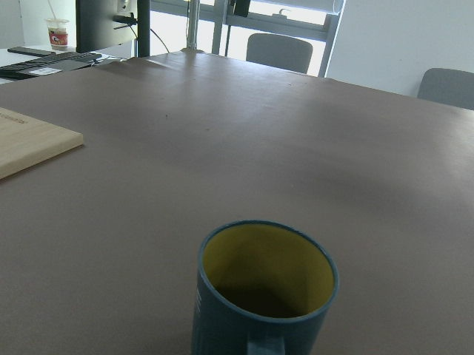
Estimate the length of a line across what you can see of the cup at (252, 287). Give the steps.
Actual size ≈ 7.5 cm
Endpoints: (197, 287), (338, 287)
Size in pixels = 338 - 197 = 141 px
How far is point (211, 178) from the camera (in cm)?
48.1
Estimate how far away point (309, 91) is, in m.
1.061
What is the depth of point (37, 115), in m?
0.588
